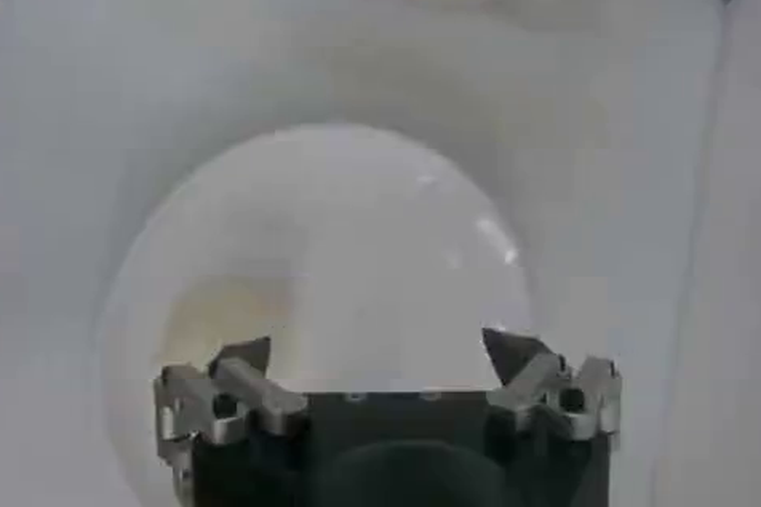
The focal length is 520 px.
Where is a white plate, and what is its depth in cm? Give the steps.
Location: (328, 242)
Endpoints: (101, 363), (498, 216)
Span in pixels = √((498 − 101)² + (363 − 216)²) = 423 px
Real span ≈ 28.7 cm
Distance = focal length × real span ÷ span in pixels = 520 × 28.7 ÷ 423 = 35.3 cm
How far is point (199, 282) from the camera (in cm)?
34.3
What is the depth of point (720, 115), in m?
0.492
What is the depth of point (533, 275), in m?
0.435
